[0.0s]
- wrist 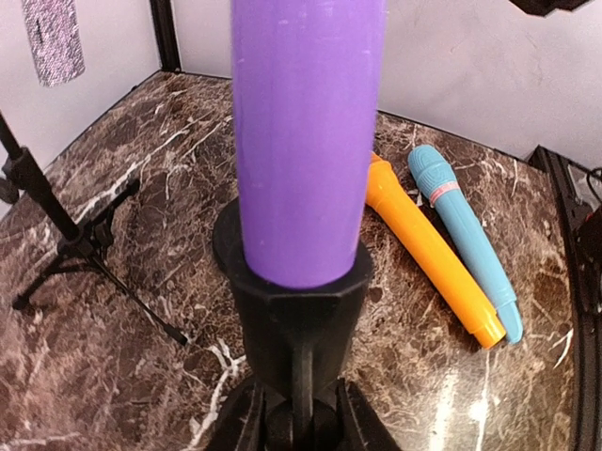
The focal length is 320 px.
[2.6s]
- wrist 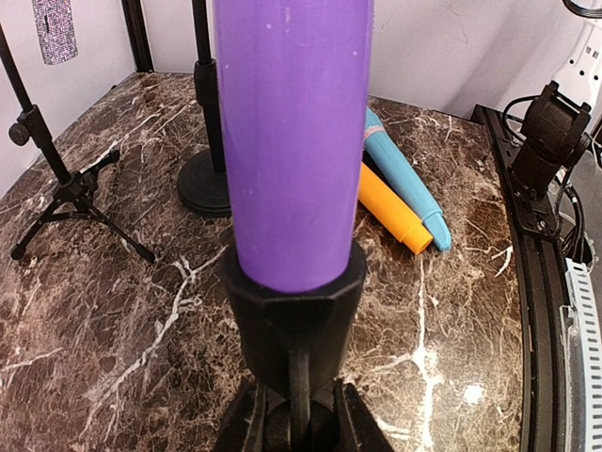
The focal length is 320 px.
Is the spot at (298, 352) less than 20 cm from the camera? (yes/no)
yes
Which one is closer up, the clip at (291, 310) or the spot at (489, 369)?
the clip at (291, 310)
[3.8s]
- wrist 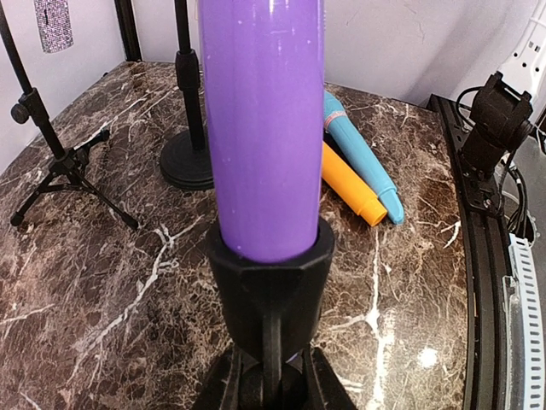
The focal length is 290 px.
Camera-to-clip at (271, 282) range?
roughly 7.7 cm
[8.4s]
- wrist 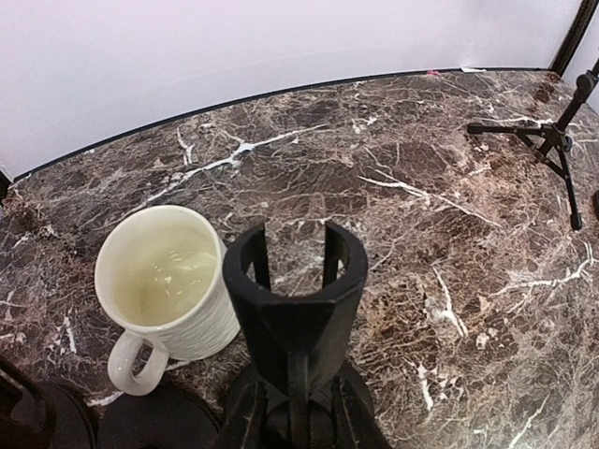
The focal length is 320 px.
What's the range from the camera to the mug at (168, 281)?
roughly 26.2 cm
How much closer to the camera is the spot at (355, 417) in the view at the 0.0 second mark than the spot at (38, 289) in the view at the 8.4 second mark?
20.2 cm
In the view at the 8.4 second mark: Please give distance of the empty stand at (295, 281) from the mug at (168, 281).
roughly 11.0 cm
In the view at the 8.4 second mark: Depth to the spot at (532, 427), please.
roughly 19.2 cm
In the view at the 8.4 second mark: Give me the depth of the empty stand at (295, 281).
roughly 27.5 cm
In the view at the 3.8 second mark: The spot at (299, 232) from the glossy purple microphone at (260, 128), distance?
roughly 3.0 cm
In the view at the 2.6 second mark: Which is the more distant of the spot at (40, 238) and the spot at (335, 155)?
the spot at (40, 238)
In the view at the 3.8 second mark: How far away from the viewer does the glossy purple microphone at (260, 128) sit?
roughly 6.2 cm
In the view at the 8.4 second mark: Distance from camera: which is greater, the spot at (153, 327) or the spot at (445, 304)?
the spot at (445, 304)
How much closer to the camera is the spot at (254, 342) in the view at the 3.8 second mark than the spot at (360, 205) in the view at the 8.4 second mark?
23.1 cm
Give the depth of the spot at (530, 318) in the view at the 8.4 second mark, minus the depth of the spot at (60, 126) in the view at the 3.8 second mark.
-18.4 cm
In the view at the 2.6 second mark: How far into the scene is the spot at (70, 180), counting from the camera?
roughly 27.8 cm
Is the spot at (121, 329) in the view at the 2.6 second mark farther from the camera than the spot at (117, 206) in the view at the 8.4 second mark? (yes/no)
no
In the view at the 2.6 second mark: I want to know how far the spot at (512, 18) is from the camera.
roughly 37.7 cm
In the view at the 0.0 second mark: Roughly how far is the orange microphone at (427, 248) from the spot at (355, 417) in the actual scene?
roughly 23.9 cm
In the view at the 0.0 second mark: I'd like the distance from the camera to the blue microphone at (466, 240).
roughly 28.3 cm
